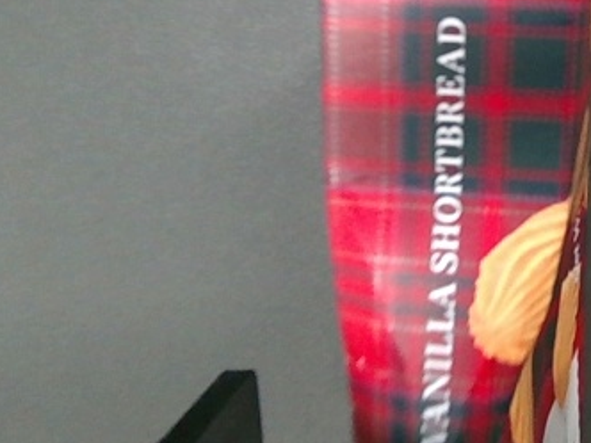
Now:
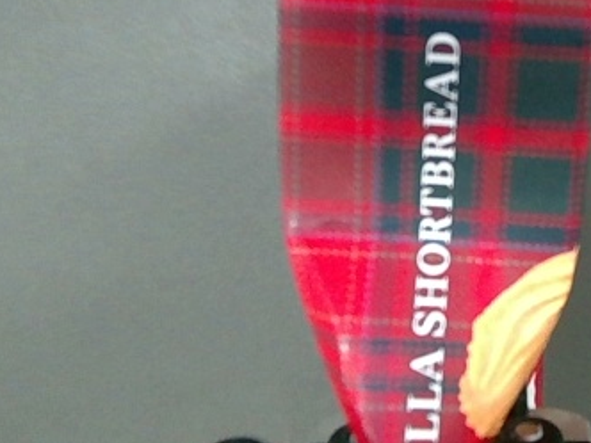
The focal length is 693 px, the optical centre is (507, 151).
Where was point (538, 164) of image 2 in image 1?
moved
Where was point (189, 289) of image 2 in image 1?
[178, 318]
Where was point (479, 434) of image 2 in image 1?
moved
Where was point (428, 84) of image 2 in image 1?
moved
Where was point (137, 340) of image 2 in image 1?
[125, 385]
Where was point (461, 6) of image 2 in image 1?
moved
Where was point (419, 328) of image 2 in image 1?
moved
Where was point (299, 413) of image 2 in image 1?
out of view
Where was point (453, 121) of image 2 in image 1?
moved
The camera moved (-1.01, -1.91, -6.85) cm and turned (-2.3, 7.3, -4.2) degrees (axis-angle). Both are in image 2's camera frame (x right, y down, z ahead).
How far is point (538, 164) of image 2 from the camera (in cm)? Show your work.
Match in image 1: it moved, so can't triangulate
Depth ≈ 8.6 cm
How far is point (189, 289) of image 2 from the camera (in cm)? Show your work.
Match in image 1: (178, 318)
Lens distortion: small
Corrected for the turn = (178, 318) rotated by (2.3, -7.3, 4.2) degrees = (54, 271)
Parallax in x = 54 − 189 = -135 px
Pixels from centre = 54 − 507 = -453 px
Depth = (focal length × move right − pixels from centre × move ahead) ÷ parallax = (693 × (-1.01) − (-453) × (-6.85)) ÷ (-135) = (-699.93 − 3103.05) ÷ (-135) = -3802.98 ÷ (-135) = 28.2 cm
